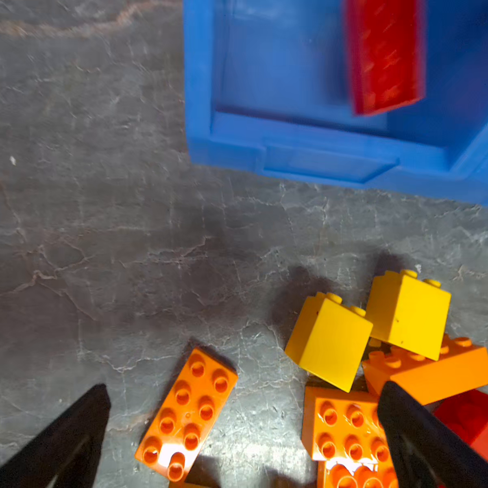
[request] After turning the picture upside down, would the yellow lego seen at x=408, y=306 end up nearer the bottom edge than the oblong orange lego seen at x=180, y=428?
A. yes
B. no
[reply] A.
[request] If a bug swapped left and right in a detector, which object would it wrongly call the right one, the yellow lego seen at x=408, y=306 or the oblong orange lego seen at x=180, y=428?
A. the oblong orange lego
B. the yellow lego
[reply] A.
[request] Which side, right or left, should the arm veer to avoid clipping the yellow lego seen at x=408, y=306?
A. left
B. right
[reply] A.
